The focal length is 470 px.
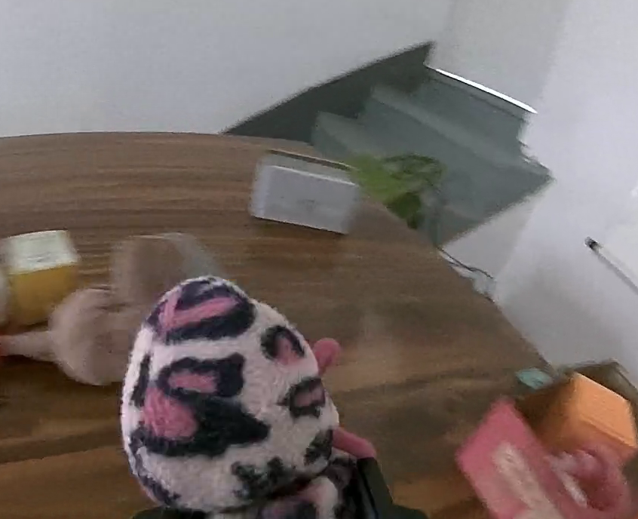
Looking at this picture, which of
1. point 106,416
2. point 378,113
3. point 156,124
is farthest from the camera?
point 378,113

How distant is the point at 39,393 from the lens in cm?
22.7

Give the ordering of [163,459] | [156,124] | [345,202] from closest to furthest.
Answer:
[163,459]
[345,202]
[156,124]

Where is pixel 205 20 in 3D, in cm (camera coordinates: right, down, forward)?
(-41.5, -96.4, 162.8)

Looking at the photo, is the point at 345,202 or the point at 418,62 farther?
the point at 418,62

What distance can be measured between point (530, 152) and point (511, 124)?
0.16 meters

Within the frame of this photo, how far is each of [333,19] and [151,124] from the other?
34.32 inches

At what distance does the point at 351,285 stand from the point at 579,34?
55.45 inches

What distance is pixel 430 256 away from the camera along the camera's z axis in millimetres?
536

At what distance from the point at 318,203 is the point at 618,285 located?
1.04 metres

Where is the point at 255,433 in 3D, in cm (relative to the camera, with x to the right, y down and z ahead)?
(-1.0, 2.9, 7.2)

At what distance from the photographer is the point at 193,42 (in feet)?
5.45

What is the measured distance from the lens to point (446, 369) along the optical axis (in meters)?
0.35

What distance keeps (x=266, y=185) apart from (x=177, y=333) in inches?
16.44

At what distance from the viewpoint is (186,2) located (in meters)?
1.56

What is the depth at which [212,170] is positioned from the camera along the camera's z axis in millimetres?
599

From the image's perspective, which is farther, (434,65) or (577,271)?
(434,65)

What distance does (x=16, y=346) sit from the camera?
0.772 feet

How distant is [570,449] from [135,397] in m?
0.29

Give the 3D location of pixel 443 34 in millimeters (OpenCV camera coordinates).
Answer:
(586, -1078, 1955)

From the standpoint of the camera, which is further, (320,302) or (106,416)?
(320,302)

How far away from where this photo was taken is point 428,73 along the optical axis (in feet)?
6.70

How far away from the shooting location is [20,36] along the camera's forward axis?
4.482 ft
